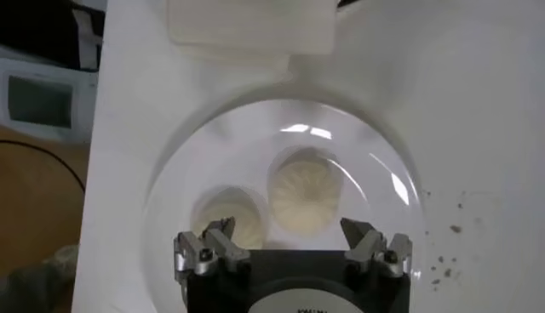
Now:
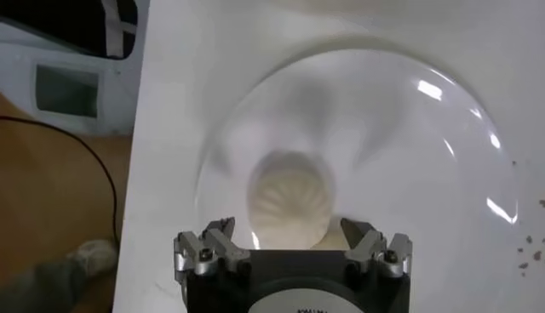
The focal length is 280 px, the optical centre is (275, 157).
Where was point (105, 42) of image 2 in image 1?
[78, 55]
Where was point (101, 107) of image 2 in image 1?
[75, 118]
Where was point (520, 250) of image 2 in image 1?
[433, 268]
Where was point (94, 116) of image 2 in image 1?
[69, 127]
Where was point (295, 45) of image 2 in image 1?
[236, 92]
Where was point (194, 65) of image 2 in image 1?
[146, 109]
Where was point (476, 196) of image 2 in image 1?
[395, 223]
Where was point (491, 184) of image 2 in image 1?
[407, 213]
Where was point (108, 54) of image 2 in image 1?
[82, 66]
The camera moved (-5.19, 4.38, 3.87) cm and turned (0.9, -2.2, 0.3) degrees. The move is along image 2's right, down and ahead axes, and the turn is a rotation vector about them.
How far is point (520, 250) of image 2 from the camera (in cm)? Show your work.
Match in image 1: (433, 268)
Lens distortion: small
With the camera's turn undone = (433, 268) rotated by (-0.9, 2.2, -0.3) degrees = (449, 275)
Disparity in x = 449 - 520 = -71 px
Pixels from centre = 449 - 275 = 174 px
Depth = (focal length * move right - pixels from centre * move ahead) / disparity = (280 * (-5.19) - 174 * 3.87) / (-71) = (-1453.2 - 673.38) / (-71) = -2126.58 / (-71) = 30.0 cm
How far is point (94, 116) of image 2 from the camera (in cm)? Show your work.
Match in image 1: (69, 127)
Lens distortion: small
With the camera's turn undone = (69, 127) rotated by (-0.9, 2.2, -0.3) degrees = (85, 133)
Disparity in y = 133 - 116 = 17 px
Pixels from centre = 133 - 157 = -24 px
Depth = (focal length * move down - pixels from centre * move ahead) / disparity = (280 * 4.38 - (-24) * 3.87) / 17 = (1226.4 - (-92.88)) / 17 = 1319.28 / 17 = 77.6 cm
